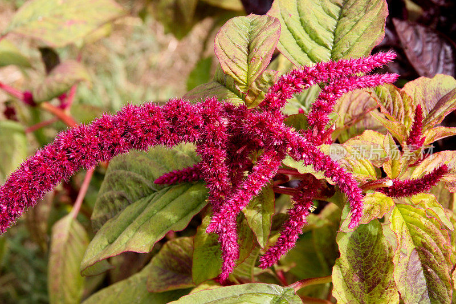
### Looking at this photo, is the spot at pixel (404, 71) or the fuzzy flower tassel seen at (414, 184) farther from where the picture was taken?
The spot at pixel (404, 71), I'd say.

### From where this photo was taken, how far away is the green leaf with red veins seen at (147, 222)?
Roughly 491 mm.

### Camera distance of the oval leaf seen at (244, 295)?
Maybe 442 mm.

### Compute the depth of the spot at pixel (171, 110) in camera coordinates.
Looks like 429 mm.

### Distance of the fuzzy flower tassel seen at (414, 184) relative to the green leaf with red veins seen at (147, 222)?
I'd say 211 mm.

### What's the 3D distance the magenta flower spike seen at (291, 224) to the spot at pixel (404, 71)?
About 304 mm apart.

